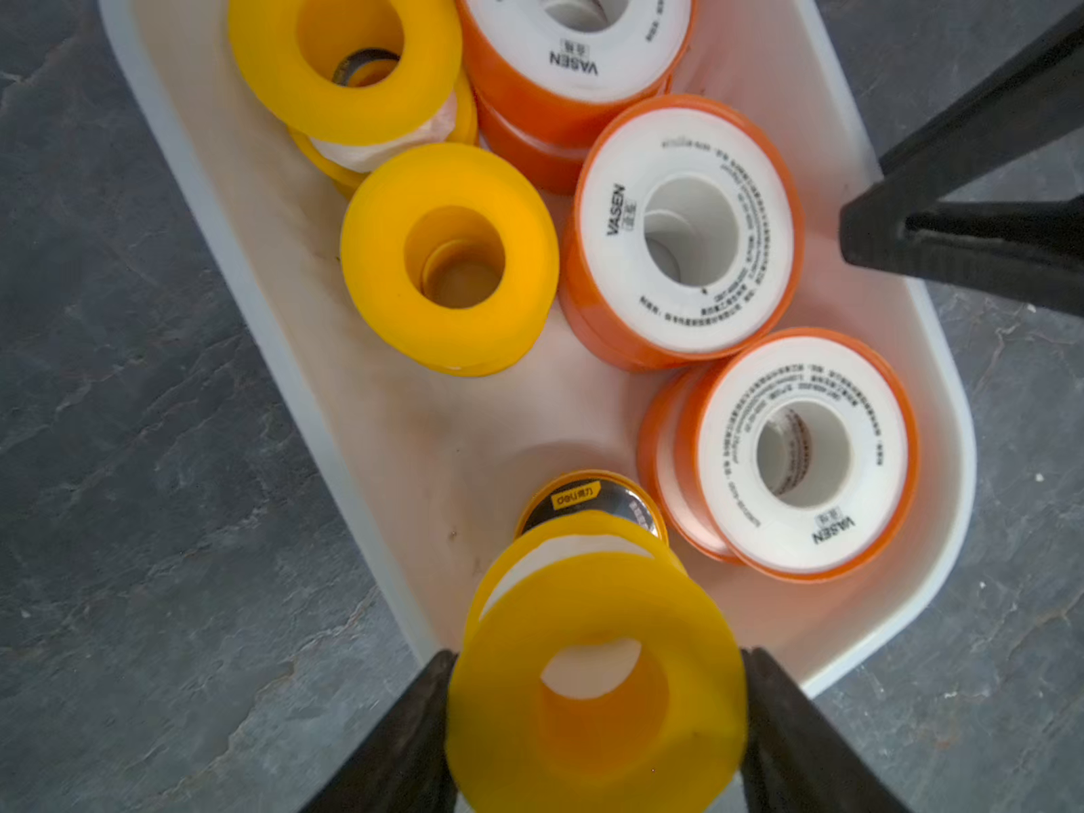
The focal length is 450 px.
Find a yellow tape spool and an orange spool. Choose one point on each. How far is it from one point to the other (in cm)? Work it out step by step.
Yellow tape spool: pixel (446, 235), depth: about 14.1 cm
Orange spool: pixel (767, 215), depth: about 13.9 cm
Gap across the image: about 9.9 cm
Depth gap = 14.1 - 13.9 = 0.2 cm
Total distance = sqrt(gap across the image^2 + depth gap^2) = sqrt(9.9^2 + 0.2^2) = 9.9 cm
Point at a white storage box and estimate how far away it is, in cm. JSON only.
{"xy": [433, 450], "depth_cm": 15.9}
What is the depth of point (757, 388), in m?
0.137
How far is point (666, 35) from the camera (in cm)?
13.4
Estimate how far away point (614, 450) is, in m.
0.176
